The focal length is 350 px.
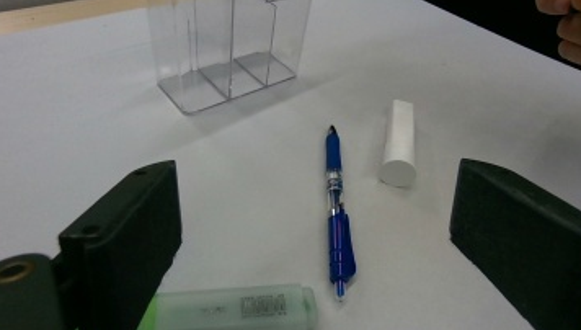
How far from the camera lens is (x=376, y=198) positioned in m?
0.261

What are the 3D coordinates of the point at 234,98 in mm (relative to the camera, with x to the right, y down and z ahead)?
(-50, -59, 315)

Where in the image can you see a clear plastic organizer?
(224, 31)

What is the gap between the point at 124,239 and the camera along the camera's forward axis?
6.7 centimetres

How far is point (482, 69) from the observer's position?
1.402ft

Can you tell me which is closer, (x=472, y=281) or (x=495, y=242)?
(x=495, y=242)

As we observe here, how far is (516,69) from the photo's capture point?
0.440 m

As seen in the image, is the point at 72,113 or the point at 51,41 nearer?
the point at 72,113

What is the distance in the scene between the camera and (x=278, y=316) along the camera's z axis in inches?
7.00

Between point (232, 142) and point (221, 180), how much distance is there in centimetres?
4.0

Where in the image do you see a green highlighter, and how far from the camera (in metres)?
(232, 316), 0.174 metres

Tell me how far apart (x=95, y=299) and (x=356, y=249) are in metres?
0.186

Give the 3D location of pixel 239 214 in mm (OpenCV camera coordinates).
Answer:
(-34, 33, 234)

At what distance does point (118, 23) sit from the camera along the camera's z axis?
382 millimetres

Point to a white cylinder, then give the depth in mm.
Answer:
(399, 141), 275 mm

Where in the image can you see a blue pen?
(335, 206)

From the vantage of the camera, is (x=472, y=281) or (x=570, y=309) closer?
(x=570, y=309)

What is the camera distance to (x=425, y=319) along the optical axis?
0.670 feet

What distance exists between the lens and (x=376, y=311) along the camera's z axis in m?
0.203

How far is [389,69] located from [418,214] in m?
0.201

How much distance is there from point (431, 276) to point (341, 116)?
0.156 metres
